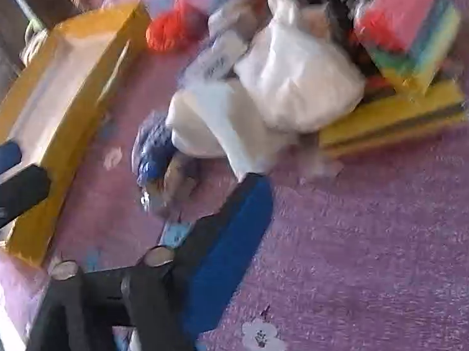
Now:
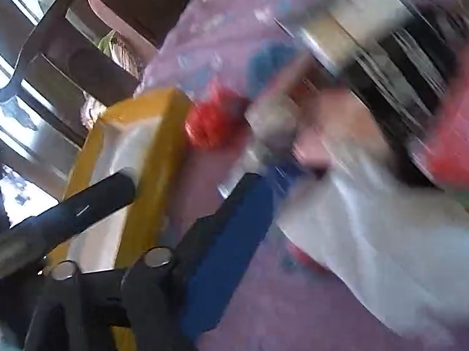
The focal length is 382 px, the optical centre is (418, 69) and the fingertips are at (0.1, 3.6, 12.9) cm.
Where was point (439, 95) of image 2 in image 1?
out of view
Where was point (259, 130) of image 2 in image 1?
[219, 26]
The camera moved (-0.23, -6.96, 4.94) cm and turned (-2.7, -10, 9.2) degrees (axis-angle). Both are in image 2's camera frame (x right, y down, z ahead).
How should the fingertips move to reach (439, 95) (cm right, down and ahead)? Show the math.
In image 1: out of view, so can't triangulate
Depth by eye ~ 18.6 cm
Right of the camera = (x - centre x) * depth / focal length = (439 - 418) * 18.6 / 382 = 1.0 cm
Down from the camera = (y - centre y) * depth / focal length = (95 - 69) * 18.6 / 382 = 1.3 cm
From the fingertips = (right, down, depth) - fingertips = (1.0, 1.3, 18.6) - (0.1, 3.6, 12.9) = (0.9, -2.3, 5.7) cm
Would the fingertips close on that exact spot? no
